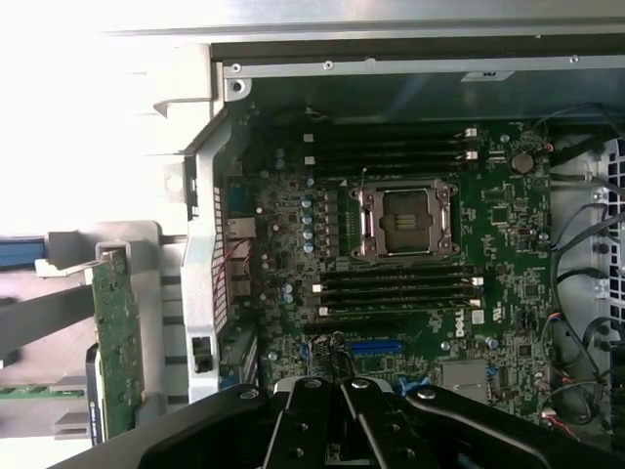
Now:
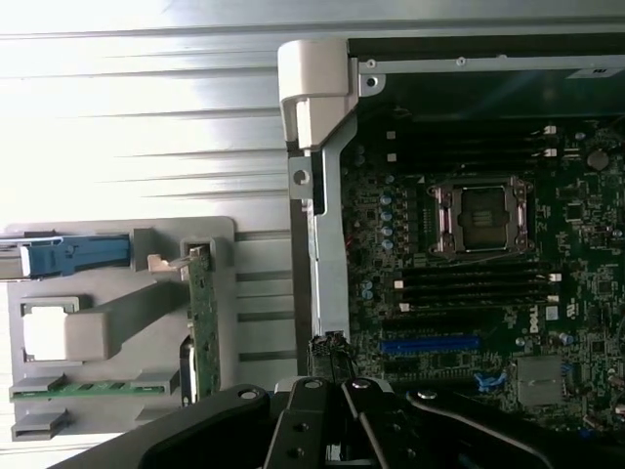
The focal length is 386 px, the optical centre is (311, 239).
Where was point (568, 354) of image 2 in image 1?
[495, 358]
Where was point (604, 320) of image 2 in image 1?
[529, 324]
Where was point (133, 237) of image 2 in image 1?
[48, 241]
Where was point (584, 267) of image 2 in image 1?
[510, 270]
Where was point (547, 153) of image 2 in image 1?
[468, 156]
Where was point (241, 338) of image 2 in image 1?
[167, 341]
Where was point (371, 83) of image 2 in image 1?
[237, 88]
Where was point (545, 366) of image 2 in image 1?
[471, 371]
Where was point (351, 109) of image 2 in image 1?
[218, 114]
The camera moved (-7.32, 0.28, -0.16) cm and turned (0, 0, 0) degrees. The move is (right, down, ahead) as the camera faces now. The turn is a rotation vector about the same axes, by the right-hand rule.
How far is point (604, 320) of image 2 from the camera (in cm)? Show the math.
Match in image 1: (529, 324)
Lens distortion: small
Without the rotation = (529, 324) rotated by (0, 0, 0) degrees = (529, 324)
Shift in x = 529 - 604 = -75 px
Pixels from centre = 529 - 311 = 218 px
Depth = (focal length * move right - pixels from centre * move ahead) / shift = (386 * (-7.32) - 218 * (-0.16)) / (-75) = (-2825.52 - (-34.88)) / (-75) = -2790.64 / (-75) = 37.2 cm
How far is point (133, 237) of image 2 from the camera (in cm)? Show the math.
Match in image 1: (48, 241)
Lens distortion: small
Without the rotation = (48, 241) rotated by (0, 0, 0) degrees = (48, 241)
Shift in x = 48 - 133 = -85 px
Pixels from centre = 48 - 311 = -263 px
Depth = (focal length * move right - pixels from centre * move ahead) / shift = (386 * (-7.32) - (-263) * (-0.16)) / (-85) = (-2825.52 - 42.08) / (-85) = -2867.6 / (-85) = 33.7 cm
